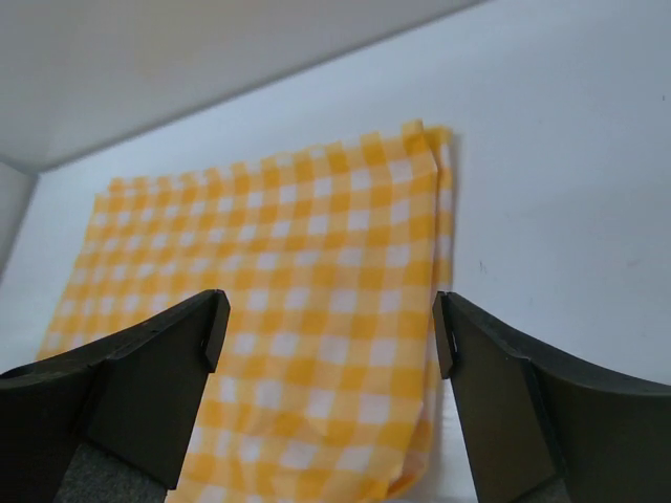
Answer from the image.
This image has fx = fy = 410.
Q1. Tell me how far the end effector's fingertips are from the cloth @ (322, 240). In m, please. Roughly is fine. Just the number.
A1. 0.32

